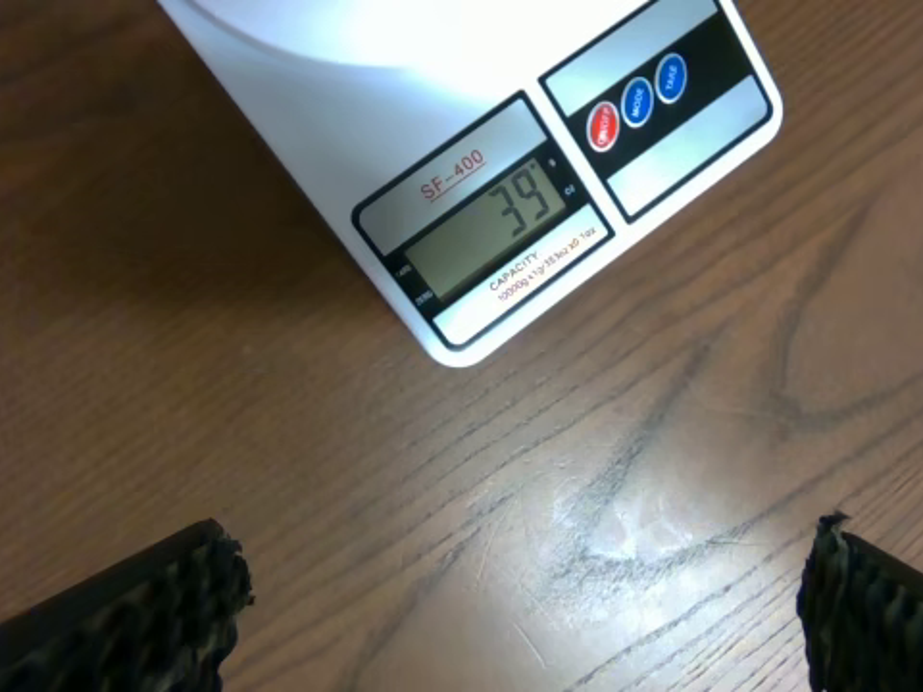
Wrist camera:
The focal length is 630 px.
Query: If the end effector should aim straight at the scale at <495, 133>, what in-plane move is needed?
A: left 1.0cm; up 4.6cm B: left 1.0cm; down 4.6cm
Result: A: left 1.0cm; up 4.6cm
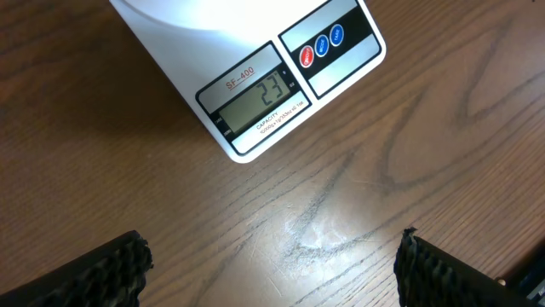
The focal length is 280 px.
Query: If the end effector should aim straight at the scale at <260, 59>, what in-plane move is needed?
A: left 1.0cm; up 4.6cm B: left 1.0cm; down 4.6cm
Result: A: left 1.0cm; up 4.6cm
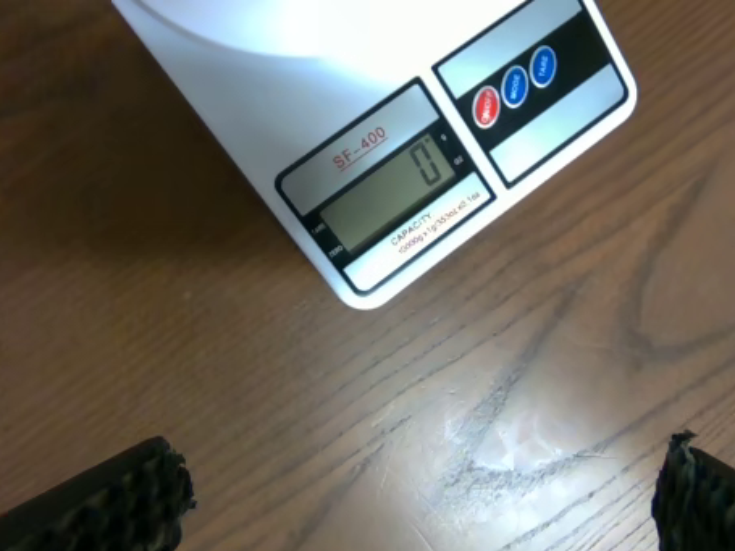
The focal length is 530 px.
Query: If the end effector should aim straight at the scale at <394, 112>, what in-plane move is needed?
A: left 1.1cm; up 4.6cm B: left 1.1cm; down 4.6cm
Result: A: left 1.1cm; up 4.6cm
